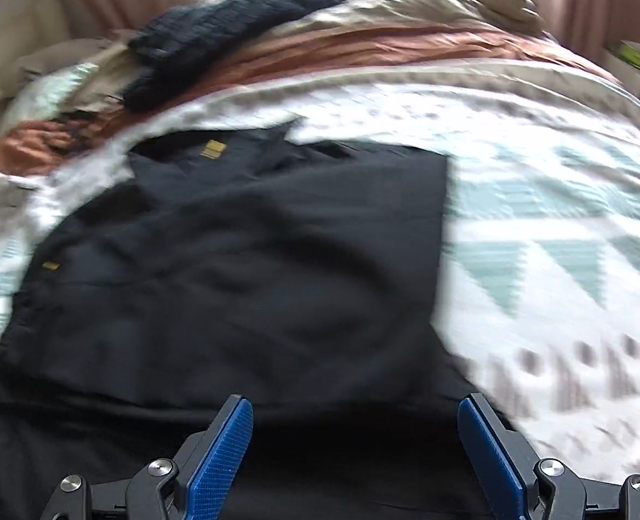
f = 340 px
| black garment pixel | (x=251, y=285) |
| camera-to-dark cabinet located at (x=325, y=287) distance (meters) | Not in this picture |
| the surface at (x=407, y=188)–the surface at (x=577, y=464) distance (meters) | 0.235 |
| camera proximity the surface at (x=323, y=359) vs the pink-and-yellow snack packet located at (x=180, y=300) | Not in view |
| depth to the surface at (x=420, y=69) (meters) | 0.435 |
